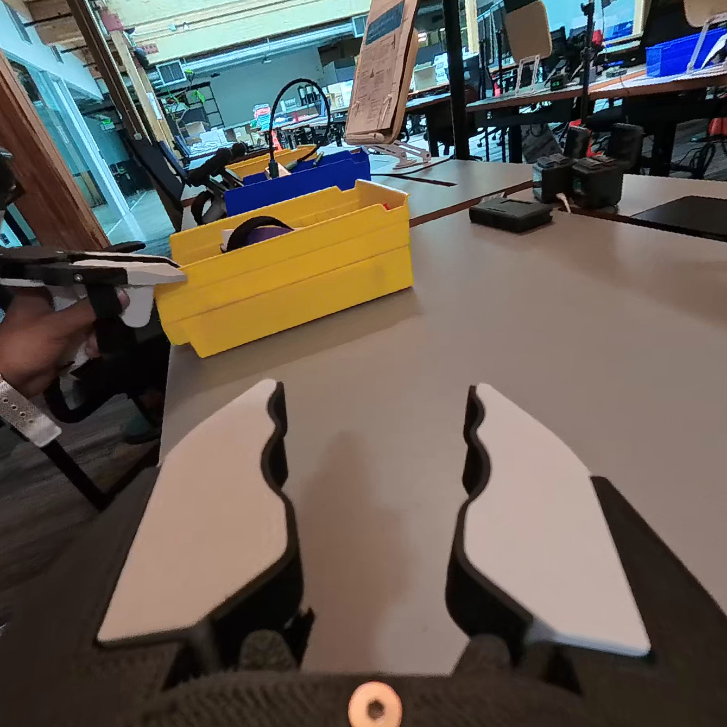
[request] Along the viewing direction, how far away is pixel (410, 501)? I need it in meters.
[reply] About 0.25 meters.
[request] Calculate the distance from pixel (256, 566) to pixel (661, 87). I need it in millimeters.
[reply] About 2212 millimeters.
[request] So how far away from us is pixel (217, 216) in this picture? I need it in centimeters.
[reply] About 114 centimeters.
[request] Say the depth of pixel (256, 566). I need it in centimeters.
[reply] About 7 centimeters.
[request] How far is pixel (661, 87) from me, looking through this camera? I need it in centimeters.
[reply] About 168 centimeters.
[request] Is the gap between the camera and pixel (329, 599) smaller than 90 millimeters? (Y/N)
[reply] N.
